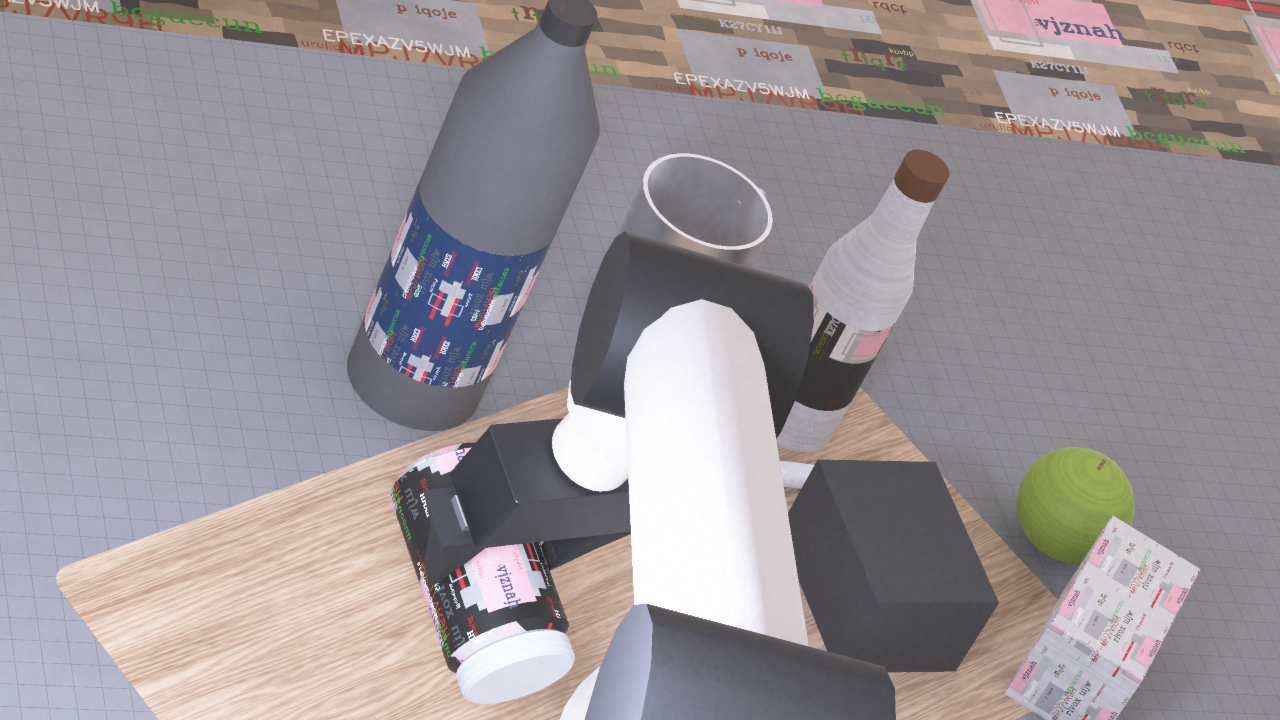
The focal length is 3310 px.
The actual distance between the jar at pixel 486,599 and the spot at 323,158 is close to 55 centimeters.
For the bottle at pixel 861,300 versus the spot at 736,92, closer to the camera is the bottle at pixel 861,300.
Checking the jar at pixel 486,599 against the box at pixel 889,565, the one with less depth is the jar.
The camera's distance to the spot at 974,599 comes out to 203 centimeters.
The box at pixel 889,565 and the spot at 820,338 sit about 17 centimeters from each other.
